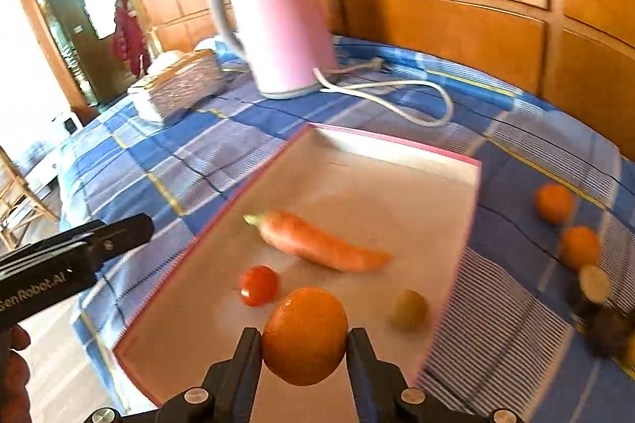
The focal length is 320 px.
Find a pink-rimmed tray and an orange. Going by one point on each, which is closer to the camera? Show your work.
Pink-rimmed tray: at (405, 198), depth ≈ 27.4 cm
Orange: at (305, 332), depth ≈ 11.0 cm
Depths: 11.0 < 27.4
Closer to the camera: orange
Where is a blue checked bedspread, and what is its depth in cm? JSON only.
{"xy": [129, 159], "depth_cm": 47.3}
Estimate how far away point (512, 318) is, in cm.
18.8
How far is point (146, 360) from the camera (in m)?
0.214
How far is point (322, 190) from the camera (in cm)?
30.0
